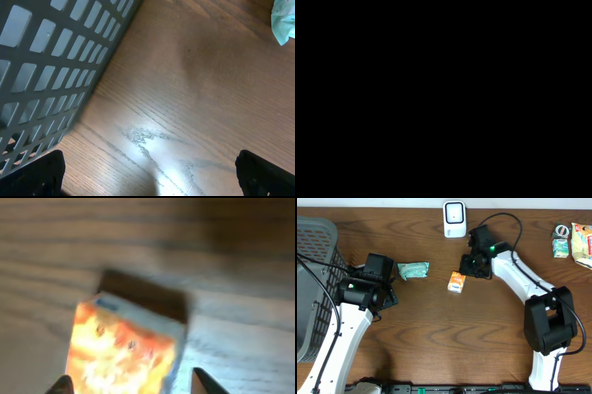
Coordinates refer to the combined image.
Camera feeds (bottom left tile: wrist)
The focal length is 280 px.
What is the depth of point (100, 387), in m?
0.13
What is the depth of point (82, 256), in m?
0.16
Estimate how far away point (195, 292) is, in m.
0.14
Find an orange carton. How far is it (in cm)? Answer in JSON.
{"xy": [123, 368], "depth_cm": 12.8}
